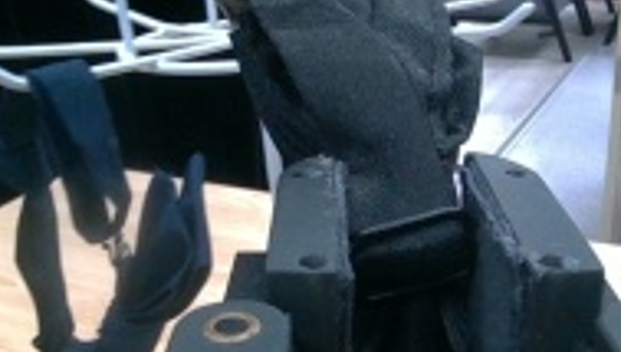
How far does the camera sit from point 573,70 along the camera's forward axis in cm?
289.7

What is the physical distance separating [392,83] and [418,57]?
0.48 inches

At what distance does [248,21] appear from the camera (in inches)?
4.95

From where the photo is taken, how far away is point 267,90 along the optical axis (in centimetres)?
12.4

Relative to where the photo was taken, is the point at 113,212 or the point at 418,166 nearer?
the point at 418,166

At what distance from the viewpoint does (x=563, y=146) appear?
2.214 meters

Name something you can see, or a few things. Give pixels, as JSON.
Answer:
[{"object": "black bow tie", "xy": [359, 83]}]

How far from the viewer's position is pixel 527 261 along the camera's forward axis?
2.96 inches

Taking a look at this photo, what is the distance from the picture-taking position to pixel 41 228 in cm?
23.5

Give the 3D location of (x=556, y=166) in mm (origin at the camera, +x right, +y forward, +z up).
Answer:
(733, 2084, 29)

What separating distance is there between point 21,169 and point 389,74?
0.154 metres

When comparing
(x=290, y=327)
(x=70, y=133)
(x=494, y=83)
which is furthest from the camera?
(x=494, y=83)

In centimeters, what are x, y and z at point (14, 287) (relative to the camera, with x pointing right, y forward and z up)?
(-20.9, 51.6, -7.9)

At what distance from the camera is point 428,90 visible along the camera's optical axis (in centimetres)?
11.7

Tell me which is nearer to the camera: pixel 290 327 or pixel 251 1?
pixel 290 327

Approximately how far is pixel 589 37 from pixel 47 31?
2.719m

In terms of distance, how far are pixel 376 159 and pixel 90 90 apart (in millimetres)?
125

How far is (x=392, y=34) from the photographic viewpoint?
12.4 cm
